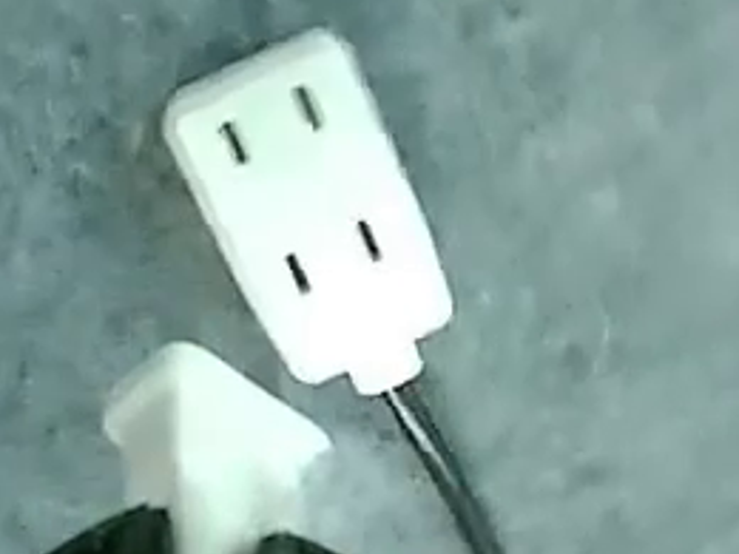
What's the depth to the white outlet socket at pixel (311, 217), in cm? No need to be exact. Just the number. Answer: 19
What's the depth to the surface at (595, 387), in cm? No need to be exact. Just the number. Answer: 22
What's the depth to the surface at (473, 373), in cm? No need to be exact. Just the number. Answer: 22
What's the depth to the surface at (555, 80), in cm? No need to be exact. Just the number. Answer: 21
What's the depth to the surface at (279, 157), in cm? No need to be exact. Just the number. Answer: 19
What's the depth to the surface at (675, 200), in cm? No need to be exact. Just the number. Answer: 22
